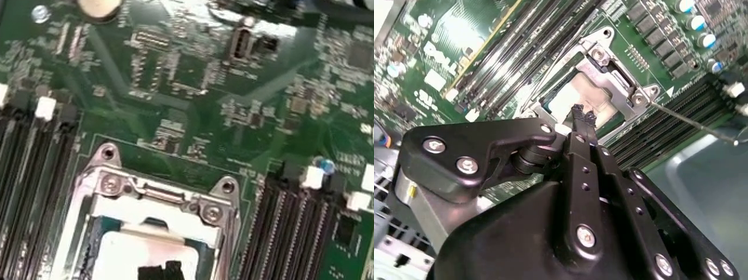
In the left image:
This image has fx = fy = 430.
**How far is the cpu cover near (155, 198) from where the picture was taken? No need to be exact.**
7 in or so.

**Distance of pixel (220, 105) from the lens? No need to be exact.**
Close to 8 in.

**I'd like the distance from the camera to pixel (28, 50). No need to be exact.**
Estimated at 7 in.

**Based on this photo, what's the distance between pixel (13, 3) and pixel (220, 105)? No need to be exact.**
approx 4 in

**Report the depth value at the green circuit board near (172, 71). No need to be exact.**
Approximately 8 in.

